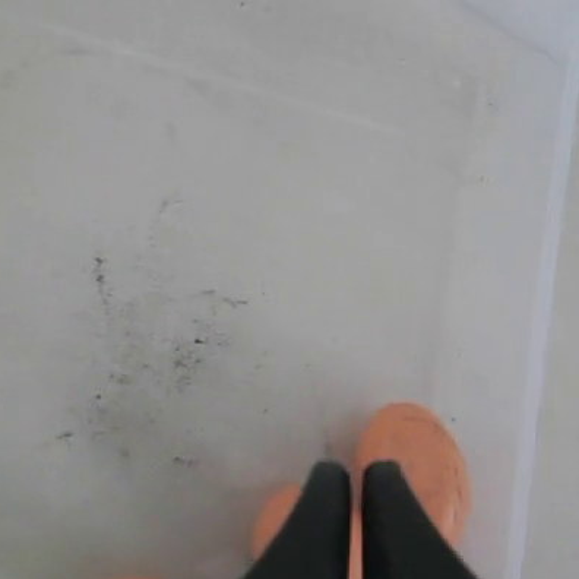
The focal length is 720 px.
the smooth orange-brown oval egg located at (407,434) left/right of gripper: Right.
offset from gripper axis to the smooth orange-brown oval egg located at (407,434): 2 centimeters right, then 6 centimeters down.
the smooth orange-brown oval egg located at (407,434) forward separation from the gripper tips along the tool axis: 13 centimeters.
